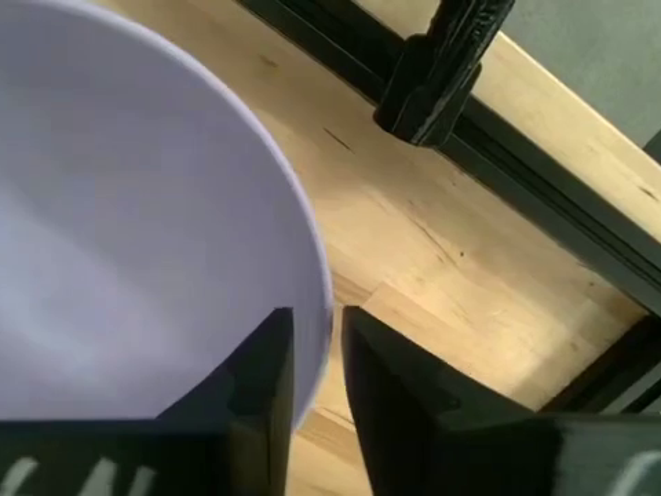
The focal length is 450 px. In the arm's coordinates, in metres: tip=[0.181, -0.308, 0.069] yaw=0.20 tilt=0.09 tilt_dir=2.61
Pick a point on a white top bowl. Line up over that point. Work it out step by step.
White top bowl: at (73, 232)
Going straight down, the gripper lands at: (323, 310)
Gap right in the image ≈ -0.080 m
Gap up in the image ≈ 0.012 m
Image right, in the arm's axes = (cos(yaw), sin(yaw)) = (cos(0.20), sin(0.20)) = (0.980, 0.199)
Image up, in the arm's axes = (-sin(yaw), cos(yaw)) = (-0.199, 0.980)
Move = gap right × image right + gap up × image up = -0.080 × (0.980, 0.199) + 0.012 × (-0.199, 0.980) = (-0.081, -0.004) m
Target = tip + move = (0.181, -0.308) + (-0.081, -0.004) = (0.100, -0.312) m
Distance to move = √((-0.081)² + (-0.004)²) = 0.081 m
Lined up to begin with (within 0.02 m)? 0.081 ≥ 0.02, so no
